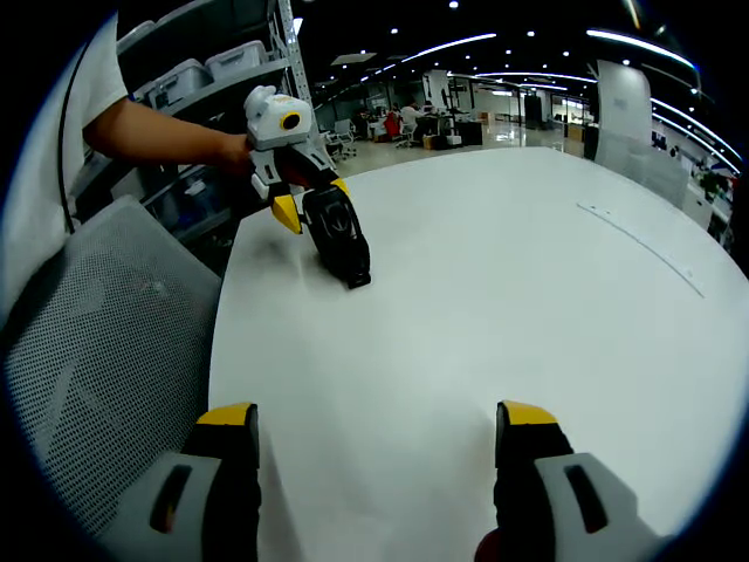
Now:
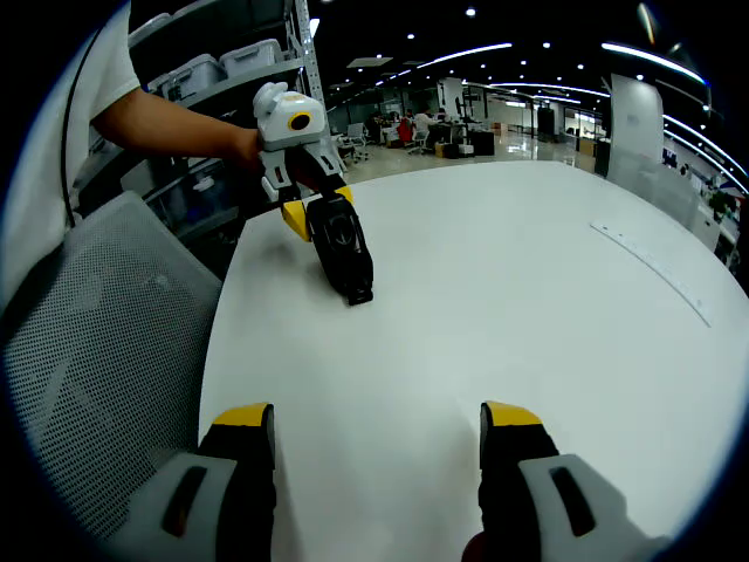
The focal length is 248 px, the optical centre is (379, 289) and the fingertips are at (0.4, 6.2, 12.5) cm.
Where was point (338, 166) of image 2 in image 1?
[329, 162]
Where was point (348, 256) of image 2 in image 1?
[344, 242]
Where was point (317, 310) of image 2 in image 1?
[316, 297]
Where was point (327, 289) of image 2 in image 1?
[325, 276]
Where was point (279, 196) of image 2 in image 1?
[269, 193]
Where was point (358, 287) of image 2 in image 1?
[356, 270]
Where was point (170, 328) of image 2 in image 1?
[173, 327]
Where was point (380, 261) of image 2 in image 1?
[377, 248]
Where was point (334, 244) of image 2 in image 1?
[330, 230]
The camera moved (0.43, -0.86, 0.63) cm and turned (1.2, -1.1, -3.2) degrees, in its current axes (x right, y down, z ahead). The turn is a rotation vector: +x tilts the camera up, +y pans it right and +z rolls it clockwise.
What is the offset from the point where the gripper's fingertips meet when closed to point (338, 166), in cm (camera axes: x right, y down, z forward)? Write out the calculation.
Match in image 1: (329, 162)
Lens distortion: too large to triangulate
Depth ≈ 27.8 cm
Right of the camera ≈ -5.1 cm
Down from the camera ≈ -15.2 cm
From the fingertips = (right, down, depth) − fingertips = (-5.1, -15.2, 27.8) − (0.4, 6.2, 12.5) = (-5.5, -21.4, 15.3) cm
Would the fingertips close on that exact spot? no
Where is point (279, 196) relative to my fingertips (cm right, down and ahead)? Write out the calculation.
Match in image 1: (269, 193)
Lens distortion: too large to triangulate
Depth ≈ 25.0 cm
Right of the camera ≈ -11.4 cm
Down from the camera ≈ -10.5 cm
From the fingertips = (right, down, depth) − fingertips = (-11.4, -10.5, 25.0) − (0.4, 6.2, 12.5) = (-11.8, -16.7, 12.5) cm
Would the fingertips close on that exact spot? no
